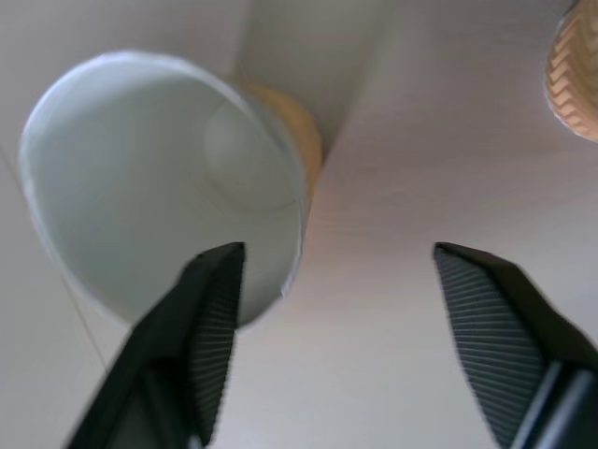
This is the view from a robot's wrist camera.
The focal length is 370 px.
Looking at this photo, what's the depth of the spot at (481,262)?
79 mm

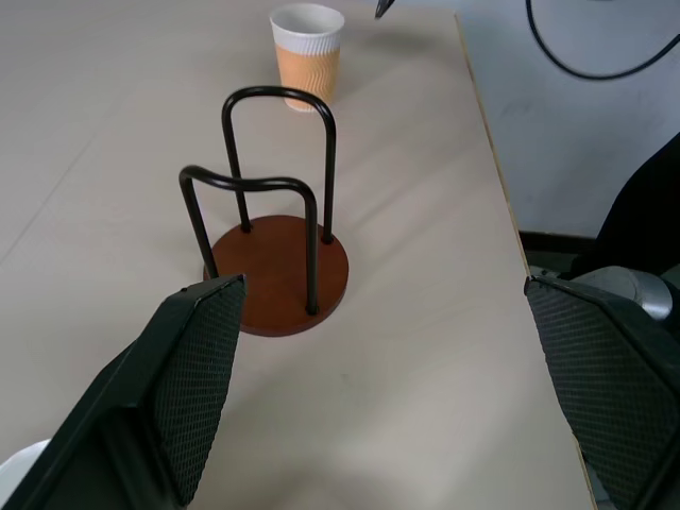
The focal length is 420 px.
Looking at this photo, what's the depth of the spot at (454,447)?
244 mm

